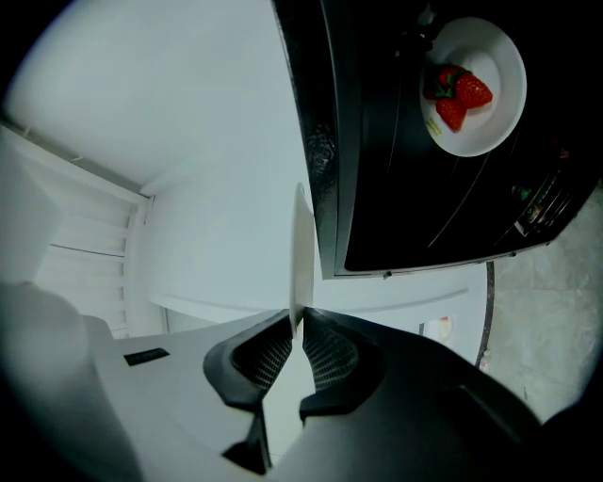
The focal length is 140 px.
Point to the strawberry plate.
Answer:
[475,88]

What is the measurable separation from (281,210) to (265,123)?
47.2 centimetres

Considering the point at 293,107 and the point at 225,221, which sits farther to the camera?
the point at 225,221

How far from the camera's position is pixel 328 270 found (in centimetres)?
21.5

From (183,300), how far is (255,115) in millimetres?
1179

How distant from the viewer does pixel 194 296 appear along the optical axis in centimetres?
72.6

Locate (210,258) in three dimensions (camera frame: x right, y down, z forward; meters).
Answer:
(-0.516, 0.106, 0.729)

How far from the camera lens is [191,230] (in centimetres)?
79.2

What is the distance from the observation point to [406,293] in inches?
20.66

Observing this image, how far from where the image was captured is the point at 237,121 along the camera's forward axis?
57.2 centimetres

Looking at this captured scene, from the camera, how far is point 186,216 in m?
0.824

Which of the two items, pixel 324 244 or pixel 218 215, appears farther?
pixel 218 215

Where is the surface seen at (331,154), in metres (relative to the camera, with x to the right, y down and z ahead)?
(0.019, -0.053, 0.080)

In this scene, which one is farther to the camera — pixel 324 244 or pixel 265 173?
pixel 265 173

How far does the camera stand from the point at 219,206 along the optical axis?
762 mm

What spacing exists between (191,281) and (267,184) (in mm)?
751

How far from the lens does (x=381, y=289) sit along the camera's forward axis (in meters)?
0.548

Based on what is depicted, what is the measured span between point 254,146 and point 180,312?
1195 mm
